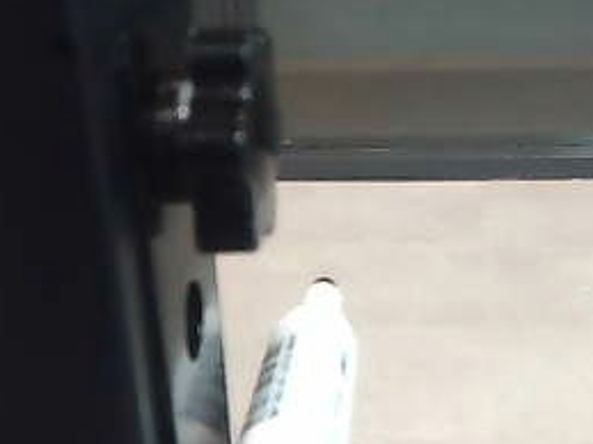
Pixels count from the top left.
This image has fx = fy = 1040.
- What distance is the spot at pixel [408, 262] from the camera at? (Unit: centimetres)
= 191.7
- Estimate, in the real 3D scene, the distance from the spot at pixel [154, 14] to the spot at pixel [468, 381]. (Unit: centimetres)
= 151.7
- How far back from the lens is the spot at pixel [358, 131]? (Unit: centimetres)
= 221.7
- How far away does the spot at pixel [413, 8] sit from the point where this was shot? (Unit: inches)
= 82.2
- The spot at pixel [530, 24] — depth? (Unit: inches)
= 82.0
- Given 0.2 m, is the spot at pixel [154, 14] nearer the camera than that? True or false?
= true
